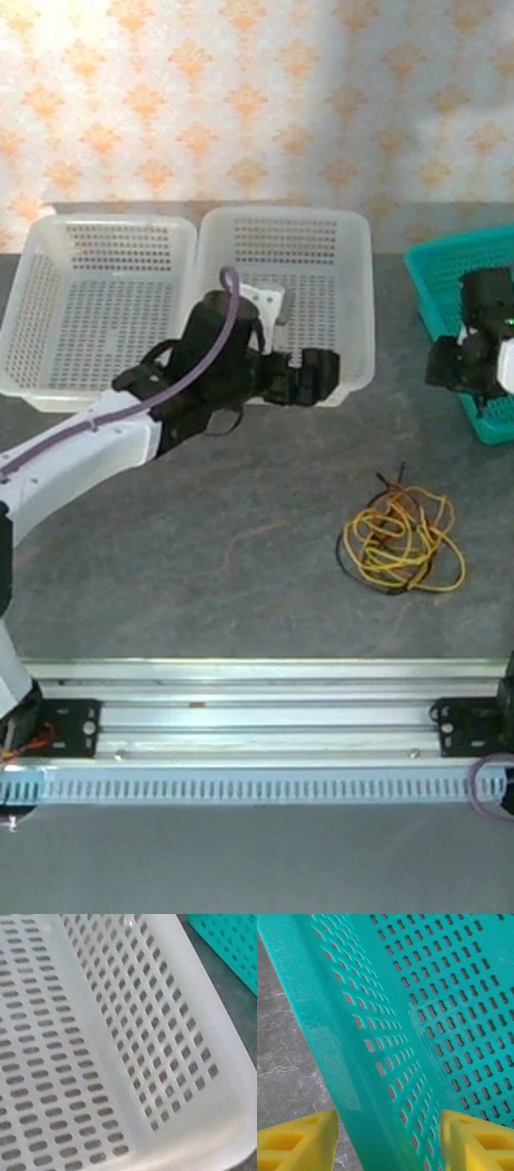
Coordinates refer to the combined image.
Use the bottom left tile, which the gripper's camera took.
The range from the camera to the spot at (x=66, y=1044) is 33.5 centimeters.
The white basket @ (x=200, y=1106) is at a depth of 25.7 centimeters.
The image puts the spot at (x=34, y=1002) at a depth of 35.0 centimeters.
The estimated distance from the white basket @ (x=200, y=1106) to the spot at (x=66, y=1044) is 11.9 centimeters.
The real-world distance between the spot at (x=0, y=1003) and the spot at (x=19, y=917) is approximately 8.5 centimeters.
